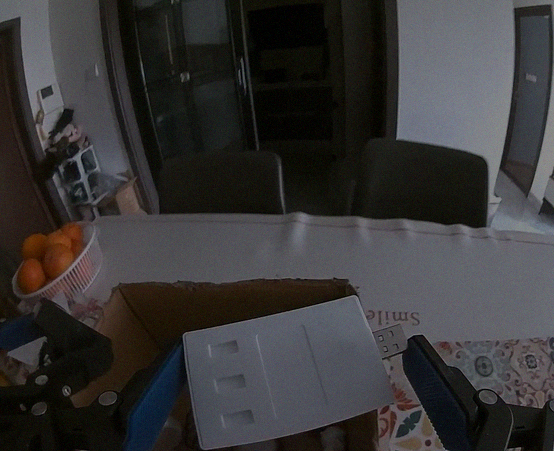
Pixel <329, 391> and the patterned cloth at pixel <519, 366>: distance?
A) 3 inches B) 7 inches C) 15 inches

C

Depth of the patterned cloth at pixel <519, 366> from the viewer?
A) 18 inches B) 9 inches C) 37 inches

B

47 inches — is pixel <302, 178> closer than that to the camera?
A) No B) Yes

A

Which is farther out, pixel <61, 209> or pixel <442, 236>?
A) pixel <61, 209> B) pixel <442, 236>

A

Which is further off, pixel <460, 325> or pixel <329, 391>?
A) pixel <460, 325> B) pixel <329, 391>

A

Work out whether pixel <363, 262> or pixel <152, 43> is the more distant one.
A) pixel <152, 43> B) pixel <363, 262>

A

